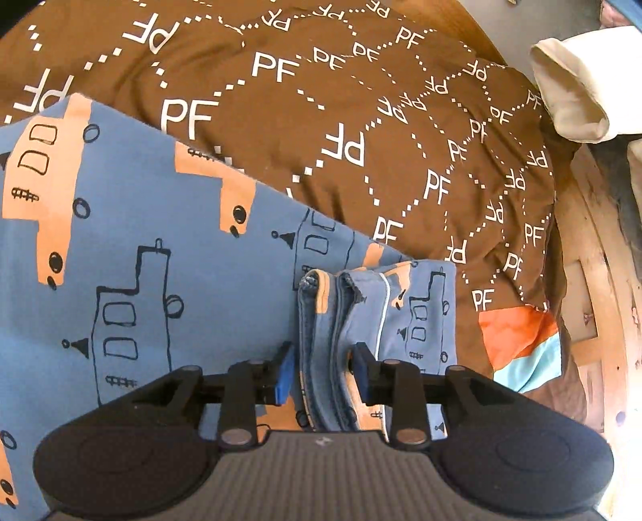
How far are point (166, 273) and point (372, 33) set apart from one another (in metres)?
0.32

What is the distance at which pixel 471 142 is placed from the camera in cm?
27.9

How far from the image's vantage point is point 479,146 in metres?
0.28

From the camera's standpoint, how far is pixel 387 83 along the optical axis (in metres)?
0.25

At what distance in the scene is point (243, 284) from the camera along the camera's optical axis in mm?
146

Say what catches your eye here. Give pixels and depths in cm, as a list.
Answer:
- pants (419, 320): 20.6 cm
- brown bedspread (361, 132): 18.1 cm

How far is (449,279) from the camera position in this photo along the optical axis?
0.723ft

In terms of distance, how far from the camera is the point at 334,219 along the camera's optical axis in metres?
0.18

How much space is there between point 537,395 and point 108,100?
0.48 metres

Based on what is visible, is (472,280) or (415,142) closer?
(415,142)

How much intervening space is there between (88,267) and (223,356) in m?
0.08

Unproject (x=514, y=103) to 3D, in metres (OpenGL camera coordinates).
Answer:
(0.249, 0.227, -0.280)

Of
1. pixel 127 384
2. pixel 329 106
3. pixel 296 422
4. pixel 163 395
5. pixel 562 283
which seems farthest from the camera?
pixel 562 283

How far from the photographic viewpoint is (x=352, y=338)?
0.458ft

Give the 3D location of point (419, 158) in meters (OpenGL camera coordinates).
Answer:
(0.076, 0.095, -0.217)

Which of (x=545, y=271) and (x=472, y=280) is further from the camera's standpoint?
(x=545, y=271)

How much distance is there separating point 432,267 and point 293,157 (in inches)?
5.01

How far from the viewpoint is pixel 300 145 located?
0.523 ft
